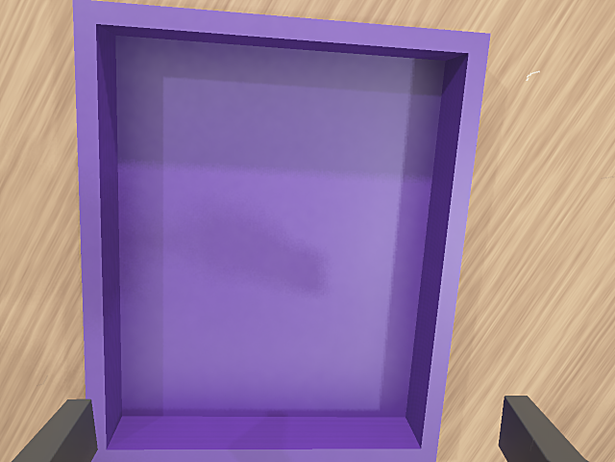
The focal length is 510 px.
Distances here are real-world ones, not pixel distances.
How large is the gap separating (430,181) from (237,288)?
7.6 cm

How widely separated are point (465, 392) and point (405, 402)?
0.081 feet

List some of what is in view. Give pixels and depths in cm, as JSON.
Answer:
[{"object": "tray", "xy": [270, 231], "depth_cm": 17.2}]

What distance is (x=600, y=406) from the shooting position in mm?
202

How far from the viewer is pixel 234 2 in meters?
0.158

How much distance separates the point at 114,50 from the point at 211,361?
107mm

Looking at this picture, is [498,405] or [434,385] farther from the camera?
[498,405]

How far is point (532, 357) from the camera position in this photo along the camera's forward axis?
194 millimetres

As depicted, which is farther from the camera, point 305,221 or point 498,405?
point 498,405

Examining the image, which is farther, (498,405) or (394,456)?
(498,405)

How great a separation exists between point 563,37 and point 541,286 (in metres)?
0.087

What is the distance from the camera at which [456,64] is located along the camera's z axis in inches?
6.10

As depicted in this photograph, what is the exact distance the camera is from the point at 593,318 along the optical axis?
0.633 ft

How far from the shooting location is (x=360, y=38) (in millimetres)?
143

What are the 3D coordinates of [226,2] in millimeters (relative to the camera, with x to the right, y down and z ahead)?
(-25, -71, 158)

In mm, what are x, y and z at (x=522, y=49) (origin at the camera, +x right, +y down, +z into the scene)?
(72, -61, 169)

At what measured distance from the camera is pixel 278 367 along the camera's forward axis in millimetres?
182

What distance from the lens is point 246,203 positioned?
6.65 inches
